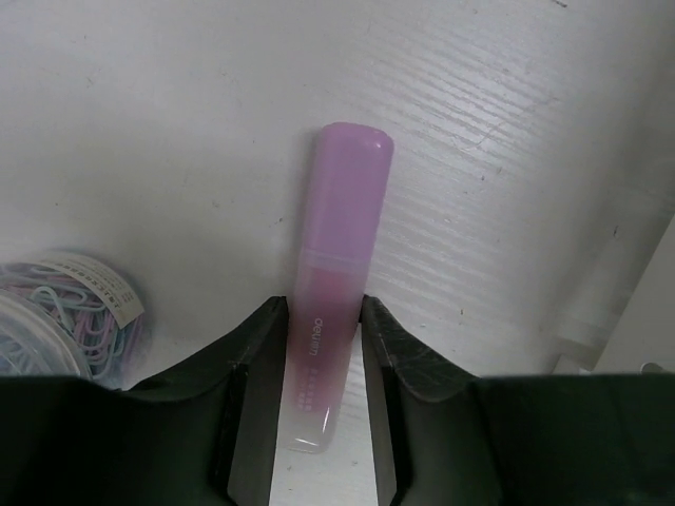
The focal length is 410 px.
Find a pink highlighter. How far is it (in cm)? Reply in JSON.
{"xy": [342, 212], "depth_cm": 12.9}
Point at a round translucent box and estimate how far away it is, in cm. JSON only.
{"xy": [63, 316], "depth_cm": 10.8}
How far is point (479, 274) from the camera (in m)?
0.147
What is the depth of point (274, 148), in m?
0.136
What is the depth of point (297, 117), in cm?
13.4
